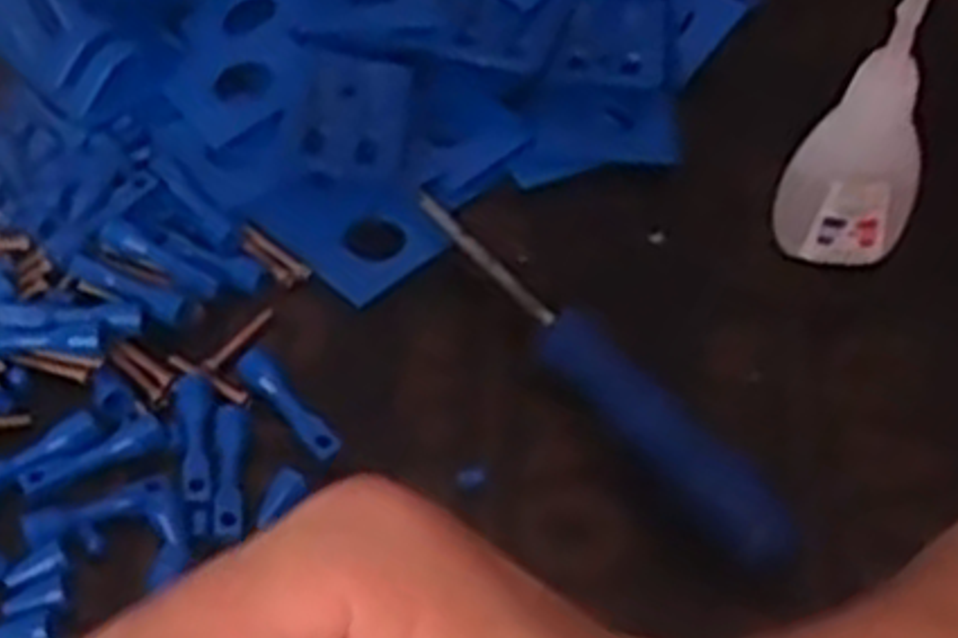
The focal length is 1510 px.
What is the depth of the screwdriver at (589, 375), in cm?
39.1
